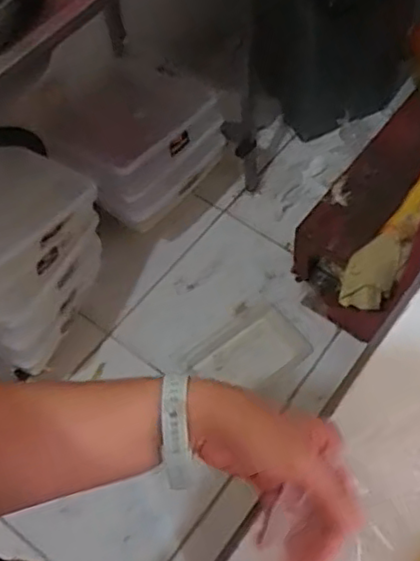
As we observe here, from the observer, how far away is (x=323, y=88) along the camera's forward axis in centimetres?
161.5

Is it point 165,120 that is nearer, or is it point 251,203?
point 165,120

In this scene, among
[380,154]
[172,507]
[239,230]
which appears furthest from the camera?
[239,230]

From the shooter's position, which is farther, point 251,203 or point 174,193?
point 251,203

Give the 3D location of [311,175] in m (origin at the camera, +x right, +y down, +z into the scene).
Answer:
(0.252, -0.259, 1.603)

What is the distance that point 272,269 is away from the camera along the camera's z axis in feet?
4.914

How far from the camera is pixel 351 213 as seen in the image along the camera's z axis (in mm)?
1377

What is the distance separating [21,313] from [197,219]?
0.625m

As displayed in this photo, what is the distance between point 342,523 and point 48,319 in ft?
2.929

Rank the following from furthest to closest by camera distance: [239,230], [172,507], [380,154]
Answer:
[239,230]
[380,154]
[172,507]

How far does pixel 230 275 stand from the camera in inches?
59.25

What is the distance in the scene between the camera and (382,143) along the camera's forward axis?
1.416m

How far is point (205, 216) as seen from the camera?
1596mm

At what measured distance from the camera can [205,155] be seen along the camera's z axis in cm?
136.0

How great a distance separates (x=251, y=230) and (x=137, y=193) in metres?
0.377

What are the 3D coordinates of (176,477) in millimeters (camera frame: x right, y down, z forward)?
(-20, 124, 418)

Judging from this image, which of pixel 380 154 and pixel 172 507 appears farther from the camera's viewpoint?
pixel 380 154

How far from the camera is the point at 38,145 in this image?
49.44 inches

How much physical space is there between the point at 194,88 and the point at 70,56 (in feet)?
0.868

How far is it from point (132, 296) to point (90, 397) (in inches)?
42.24

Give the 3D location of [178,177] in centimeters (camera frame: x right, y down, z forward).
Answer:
(-5.9, -20.4, 131.5)

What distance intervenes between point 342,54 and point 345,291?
0.652m

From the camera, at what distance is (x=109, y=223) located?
4.299 ft
